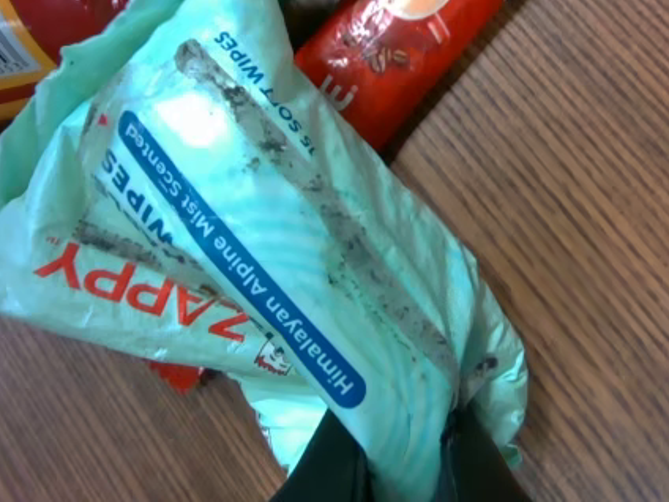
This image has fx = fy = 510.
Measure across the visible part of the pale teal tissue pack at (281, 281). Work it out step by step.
Real size ≈ 7.9 cm
Edges: (50, 78), (444, 424)
Size in the image = √((444 − 50)² + (424 − 78)²) = 524 px
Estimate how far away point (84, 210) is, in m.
0.075
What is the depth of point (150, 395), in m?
0.127
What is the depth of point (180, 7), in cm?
7.7
